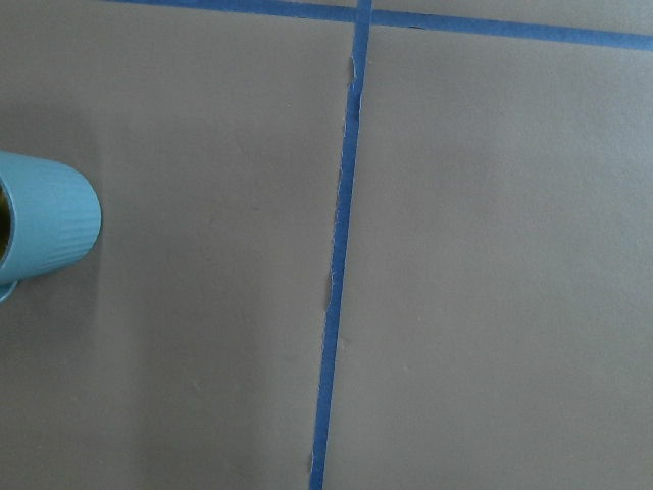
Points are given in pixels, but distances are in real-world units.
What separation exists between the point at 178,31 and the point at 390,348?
267 mm

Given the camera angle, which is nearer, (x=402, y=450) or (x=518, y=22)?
(x=518, y=22)

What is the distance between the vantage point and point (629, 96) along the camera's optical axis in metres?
0.324

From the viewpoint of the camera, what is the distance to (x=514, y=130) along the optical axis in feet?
1.071

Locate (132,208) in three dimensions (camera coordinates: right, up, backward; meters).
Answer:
(-0.138, 0.025, -0.334)

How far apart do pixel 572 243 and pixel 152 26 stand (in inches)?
12.96

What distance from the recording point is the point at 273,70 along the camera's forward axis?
325 mm

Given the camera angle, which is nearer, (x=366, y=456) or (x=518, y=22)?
(x=518, y=22)

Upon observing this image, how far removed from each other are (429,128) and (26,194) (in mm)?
249

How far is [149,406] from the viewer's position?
0.343 metres

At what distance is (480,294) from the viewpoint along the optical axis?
13.18 inches

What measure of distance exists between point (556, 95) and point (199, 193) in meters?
0.257

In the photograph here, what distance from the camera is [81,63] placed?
0.327 metres

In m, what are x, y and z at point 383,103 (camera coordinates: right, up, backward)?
(0.038, 0.097, -0.326)

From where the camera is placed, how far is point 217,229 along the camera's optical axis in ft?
1.095

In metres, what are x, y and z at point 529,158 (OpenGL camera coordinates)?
(0.140, 0.059, -0.328)

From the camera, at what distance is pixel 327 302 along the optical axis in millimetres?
336

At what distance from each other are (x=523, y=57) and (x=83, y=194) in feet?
1.022

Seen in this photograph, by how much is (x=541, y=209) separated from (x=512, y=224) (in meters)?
0.022

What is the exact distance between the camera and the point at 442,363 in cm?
33.8
